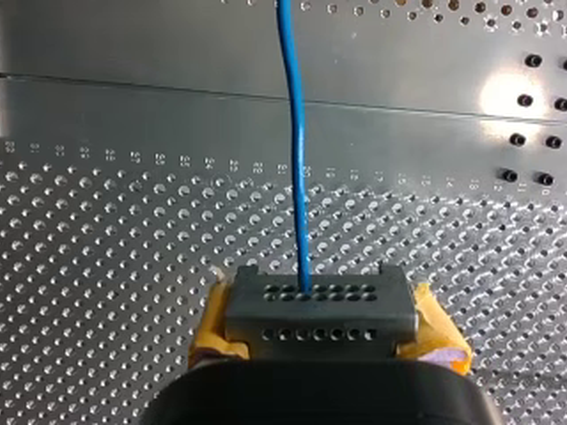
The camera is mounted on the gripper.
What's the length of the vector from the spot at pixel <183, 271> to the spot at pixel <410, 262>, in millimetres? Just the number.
198
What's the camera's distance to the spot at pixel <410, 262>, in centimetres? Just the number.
45.9
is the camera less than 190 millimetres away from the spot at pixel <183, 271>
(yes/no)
No
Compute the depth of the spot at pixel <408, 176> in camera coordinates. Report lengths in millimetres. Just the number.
438
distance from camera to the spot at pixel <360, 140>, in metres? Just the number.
0.431
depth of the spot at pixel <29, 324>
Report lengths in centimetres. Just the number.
49.0
